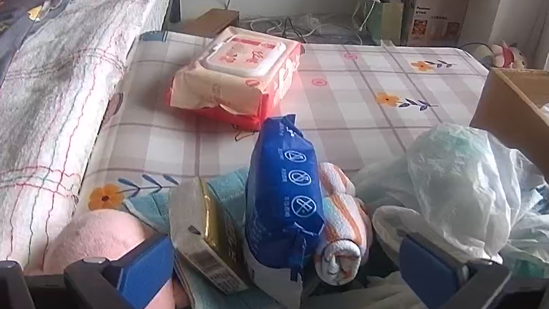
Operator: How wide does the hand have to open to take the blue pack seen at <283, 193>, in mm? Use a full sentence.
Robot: The span of the blue pack seen at <283, 193> from edge to edge is 50 mm.
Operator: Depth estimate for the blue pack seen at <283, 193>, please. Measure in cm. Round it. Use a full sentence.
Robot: Relative to the camera, the blue pack seen at <283, 193> sits at a depth of 26 cm.
